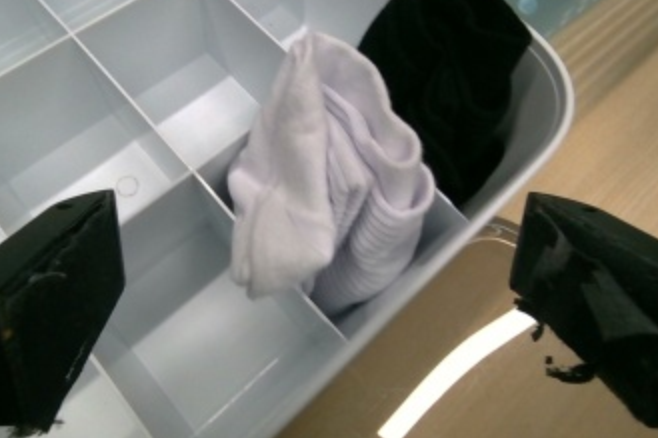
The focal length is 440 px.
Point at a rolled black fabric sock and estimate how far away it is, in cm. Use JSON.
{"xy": [449, 61], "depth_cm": 16.1}
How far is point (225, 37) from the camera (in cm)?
21.0
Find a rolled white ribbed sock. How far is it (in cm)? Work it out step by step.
Location: (329, 197)
Edges: (281, 291), (384, 84)
Span in pixels = √((384 - 281)² + (291 - 84)²) = 231 px
Physical span ≈ 7.4 cm
Distance from the camera = focal length · physical span / span in pixels = 440 · 7.4 / 231 = 14.1 cm
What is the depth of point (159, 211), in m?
0.16
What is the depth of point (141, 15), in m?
0.19
